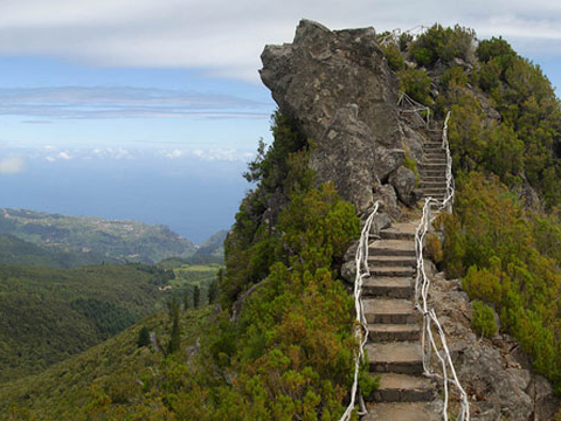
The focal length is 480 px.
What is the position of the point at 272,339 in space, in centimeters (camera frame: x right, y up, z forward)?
(-10, -171, 634)

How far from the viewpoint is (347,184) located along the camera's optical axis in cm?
1114

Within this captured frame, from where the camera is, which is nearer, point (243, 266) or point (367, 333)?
point (367, 333)

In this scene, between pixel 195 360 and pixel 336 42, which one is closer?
pixel 195 360

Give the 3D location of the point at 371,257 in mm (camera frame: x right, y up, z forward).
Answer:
(1662, -873, 8959)

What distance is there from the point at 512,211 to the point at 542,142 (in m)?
9.89

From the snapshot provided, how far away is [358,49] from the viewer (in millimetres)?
15658

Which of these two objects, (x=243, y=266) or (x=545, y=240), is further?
(x=243, y=266)

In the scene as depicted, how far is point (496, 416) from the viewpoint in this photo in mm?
5583

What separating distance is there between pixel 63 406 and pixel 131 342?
28088 millimetres

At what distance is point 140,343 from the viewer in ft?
184

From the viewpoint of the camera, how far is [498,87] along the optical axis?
22.4 metres

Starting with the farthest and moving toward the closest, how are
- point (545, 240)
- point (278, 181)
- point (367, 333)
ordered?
point (278, 181), point (545, 240), point (367, 333)

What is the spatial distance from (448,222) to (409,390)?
15.7 feet

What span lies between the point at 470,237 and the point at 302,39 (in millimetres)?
9196

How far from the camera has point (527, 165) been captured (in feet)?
60.5

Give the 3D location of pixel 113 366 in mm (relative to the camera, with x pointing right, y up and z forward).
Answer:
(-17757, -16641, 50296)

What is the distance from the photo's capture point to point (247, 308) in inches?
332

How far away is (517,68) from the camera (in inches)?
893

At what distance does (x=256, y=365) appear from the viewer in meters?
5.75

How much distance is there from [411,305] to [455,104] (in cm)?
1486

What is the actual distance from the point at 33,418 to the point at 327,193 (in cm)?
705

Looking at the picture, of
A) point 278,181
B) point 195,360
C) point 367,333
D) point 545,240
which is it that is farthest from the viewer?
point 278,181
